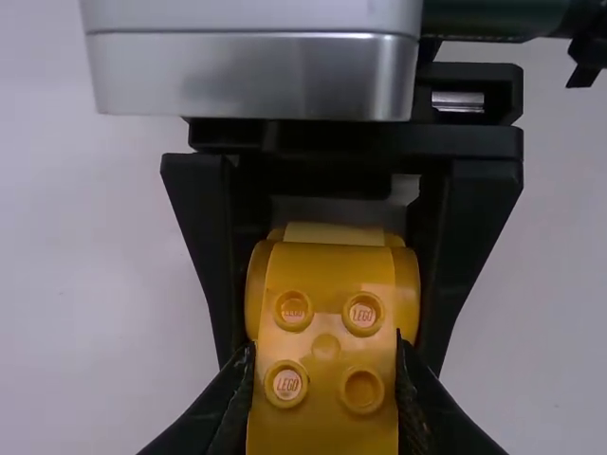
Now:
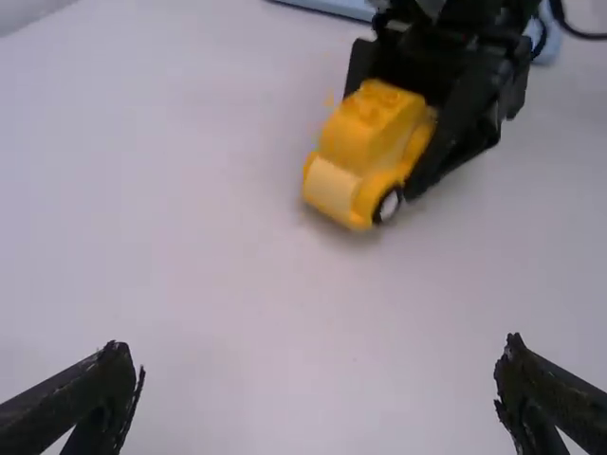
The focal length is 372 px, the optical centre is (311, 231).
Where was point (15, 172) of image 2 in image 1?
out of view
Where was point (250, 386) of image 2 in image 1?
out of view
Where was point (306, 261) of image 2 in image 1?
[144, 403]
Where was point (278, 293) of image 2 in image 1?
out of view
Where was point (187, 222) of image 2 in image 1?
out of view
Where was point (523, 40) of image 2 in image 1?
moved
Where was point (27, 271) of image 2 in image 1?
out of view
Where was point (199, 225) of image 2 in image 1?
out of view
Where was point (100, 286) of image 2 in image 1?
out of view
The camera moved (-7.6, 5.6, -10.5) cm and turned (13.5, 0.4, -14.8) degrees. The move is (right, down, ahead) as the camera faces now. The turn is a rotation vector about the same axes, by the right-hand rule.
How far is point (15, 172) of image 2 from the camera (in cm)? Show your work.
Same point in image 1: out of view, so can't triangulate
Estimated depth: about 24.7 cm
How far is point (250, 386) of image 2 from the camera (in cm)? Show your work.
Same point in image 1: out of view, so can't triangulate
Estimated depth: about 17.5 cm
